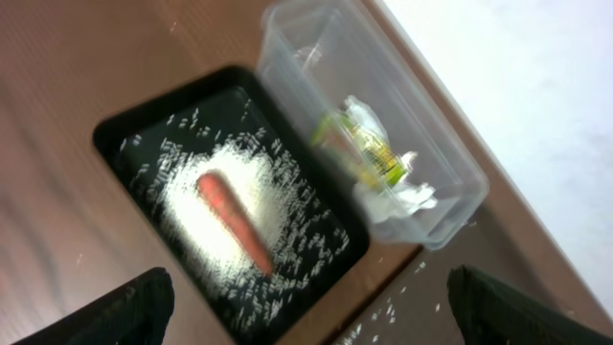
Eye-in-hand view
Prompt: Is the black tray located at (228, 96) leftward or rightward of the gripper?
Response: Left, judging by the image.

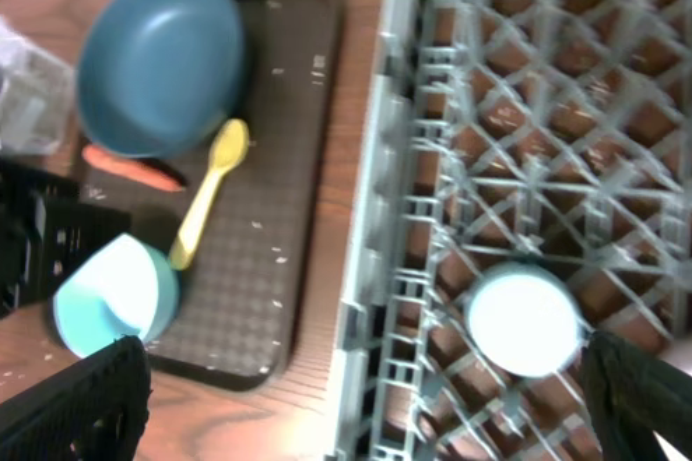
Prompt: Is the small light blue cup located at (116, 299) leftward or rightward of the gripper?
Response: Left, judging by the image.

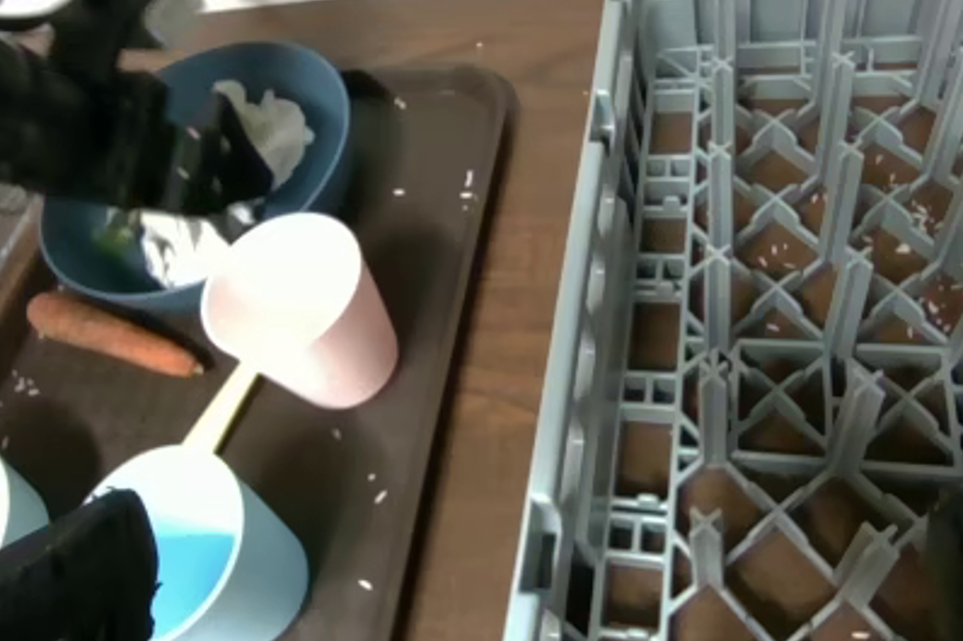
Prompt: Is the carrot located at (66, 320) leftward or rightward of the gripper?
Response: Left, judging by the image.

